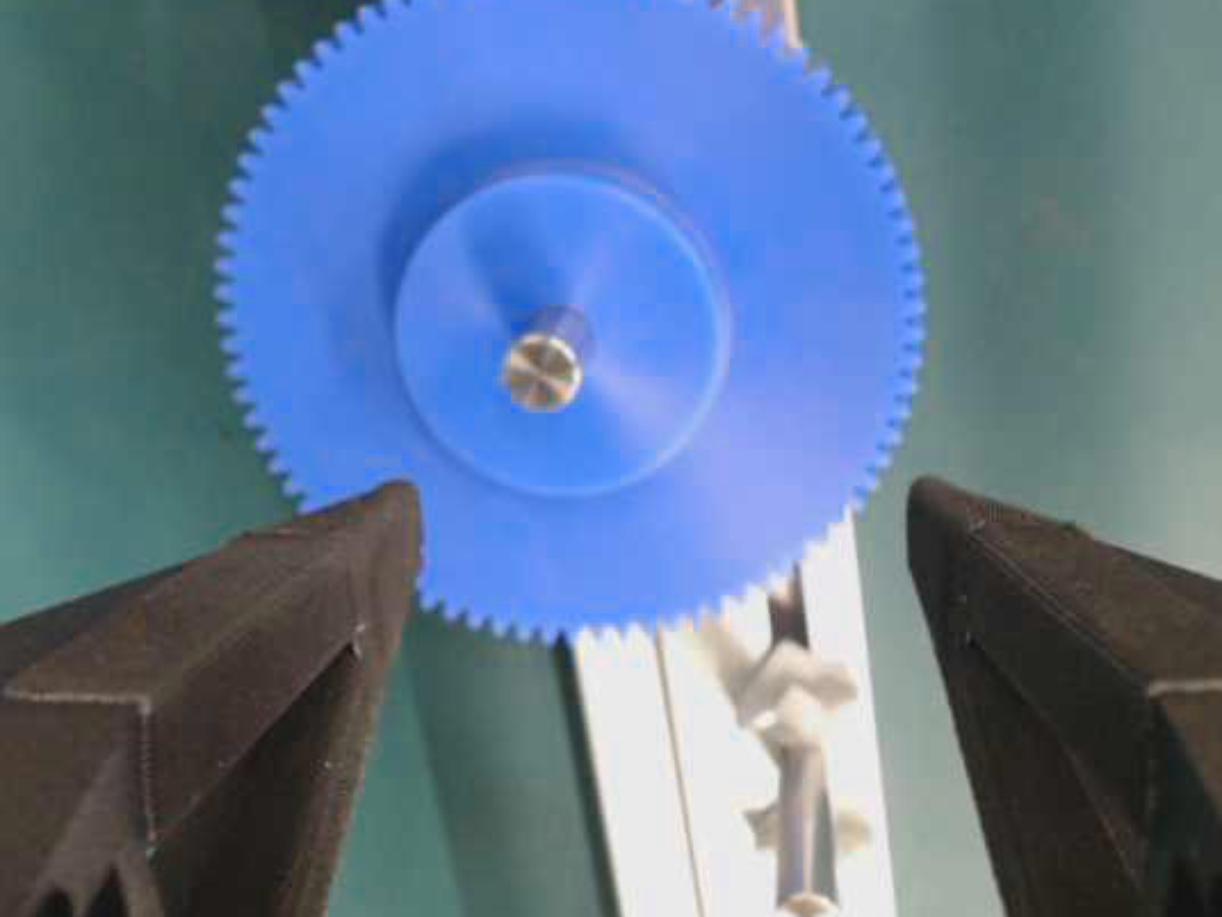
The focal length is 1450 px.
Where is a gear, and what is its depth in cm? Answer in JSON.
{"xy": [687, 176], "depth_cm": 23.3}
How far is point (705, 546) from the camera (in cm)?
25.5
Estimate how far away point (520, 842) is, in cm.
33.7
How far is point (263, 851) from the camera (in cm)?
12.7
